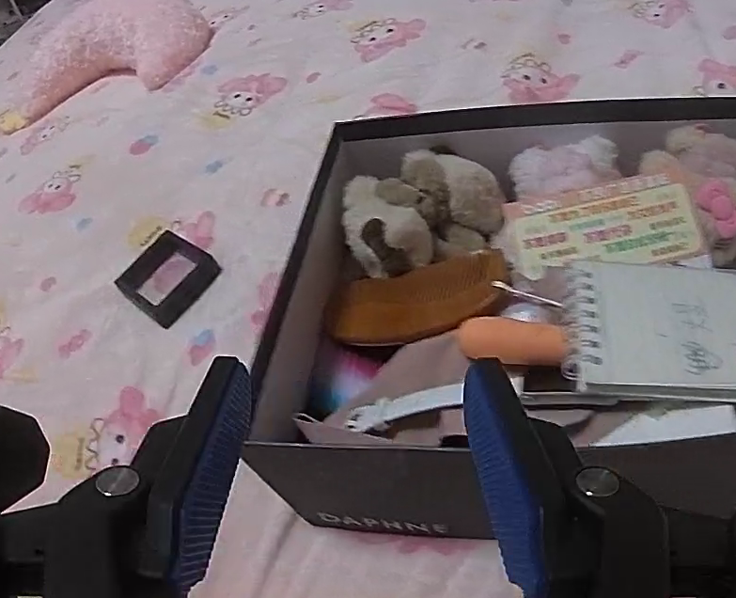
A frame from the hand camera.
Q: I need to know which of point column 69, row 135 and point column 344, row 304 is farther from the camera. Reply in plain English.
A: The more distant is point column 69, row 135.
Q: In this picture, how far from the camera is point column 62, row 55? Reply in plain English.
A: Maybe 72.1 cm.
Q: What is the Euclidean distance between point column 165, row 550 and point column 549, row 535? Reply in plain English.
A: They're about 5.4 cm apart.
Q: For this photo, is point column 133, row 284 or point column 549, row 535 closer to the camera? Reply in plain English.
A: The closer one is point column 549, row 535.
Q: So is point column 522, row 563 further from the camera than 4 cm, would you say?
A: Yes.
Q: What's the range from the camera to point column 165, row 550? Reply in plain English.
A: 7.5 cm from the camera.
